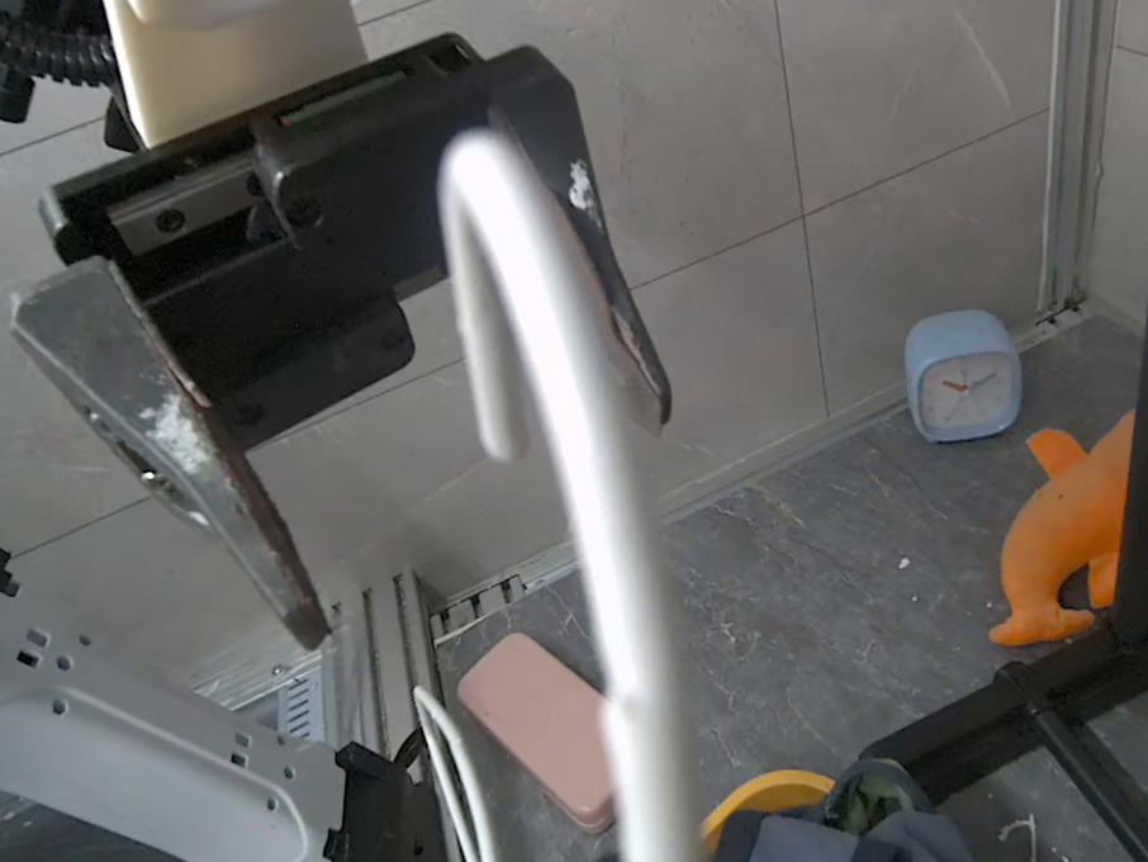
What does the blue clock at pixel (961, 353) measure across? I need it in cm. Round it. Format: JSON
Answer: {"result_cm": 9}
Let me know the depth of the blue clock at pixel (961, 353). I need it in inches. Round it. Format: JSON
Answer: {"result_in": 28}
